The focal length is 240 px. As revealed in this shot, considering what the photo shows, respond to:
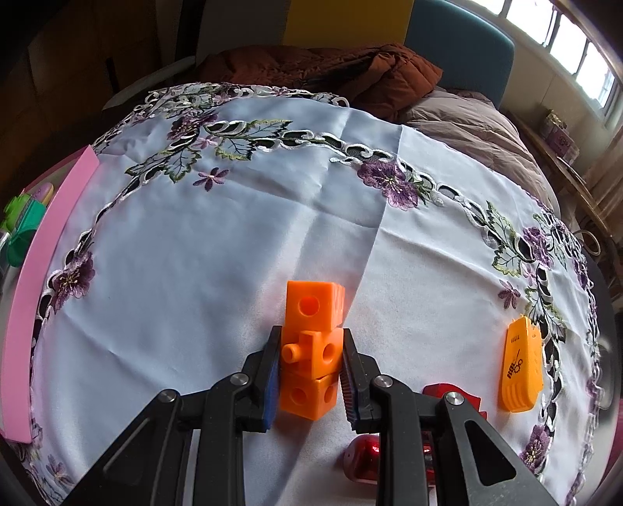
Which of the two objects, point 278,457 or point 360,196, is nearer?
point 278,457

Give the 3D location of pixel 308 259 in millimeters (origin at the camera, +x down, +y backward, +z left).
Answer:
(-8, -148, 1)

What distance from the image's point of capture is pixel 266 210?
0.16m

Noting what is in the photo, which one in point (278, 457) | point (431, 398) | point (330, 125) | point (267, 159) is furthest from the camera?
point (330, 125)

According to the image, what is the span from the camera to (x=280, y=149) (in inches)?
7.76

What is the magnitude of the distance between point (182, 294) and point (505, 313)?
0.775 ft

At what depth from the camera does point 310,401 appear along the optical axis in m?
0.09

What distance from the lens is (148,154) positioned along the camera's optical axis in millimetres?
192

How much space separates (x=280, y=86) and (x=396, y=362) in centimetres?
52.6

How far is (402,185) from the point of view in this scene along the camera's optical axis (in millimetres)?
194

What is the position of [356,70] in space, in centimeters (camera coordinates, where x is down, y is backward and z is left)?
(-43.3, -37.1, -10.0)

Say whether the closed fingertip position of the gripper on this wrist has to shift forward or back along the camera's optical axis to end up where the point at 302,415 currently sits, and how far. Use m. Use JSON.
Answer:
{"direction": "back", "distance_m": 0.037}

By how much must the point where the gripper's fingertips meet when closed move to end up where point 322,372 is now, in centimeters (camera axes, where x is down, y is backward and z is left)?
(0.4, 3.7, -0.4)

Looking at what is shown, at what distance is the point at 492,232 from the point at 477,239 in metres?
0.03

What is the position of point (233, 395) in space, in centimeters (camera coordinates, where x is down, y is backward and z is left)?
(4.1, -6.9, 2.5)

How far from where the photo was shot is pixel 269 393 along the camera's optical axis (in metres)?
0.07

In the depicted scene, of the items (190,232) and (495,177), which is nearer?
(190,232)

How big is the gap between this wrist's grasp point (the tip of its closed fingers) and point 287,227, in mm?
73

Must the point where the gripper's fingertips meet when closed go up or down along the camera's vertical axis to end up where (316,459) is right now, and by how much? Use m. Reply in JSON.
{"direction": "down", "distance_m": 0.057}

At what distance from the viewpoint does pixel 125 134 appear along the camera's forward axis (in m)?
0.21

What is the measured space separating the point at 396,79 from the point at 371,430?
56.0 cm

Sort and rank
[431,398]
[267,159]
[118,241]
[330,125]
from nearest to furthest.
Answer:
[431,398] < [118,241] < [267,159] < [330,125]

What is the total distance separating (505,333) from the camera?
0.14m

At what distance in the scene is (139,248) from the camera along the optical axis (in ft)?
0.44

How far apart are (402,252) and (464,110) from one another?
1.514ft

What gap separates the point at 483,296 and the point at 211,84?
0.44 meters

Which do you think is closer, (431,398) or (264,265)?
(431,398)
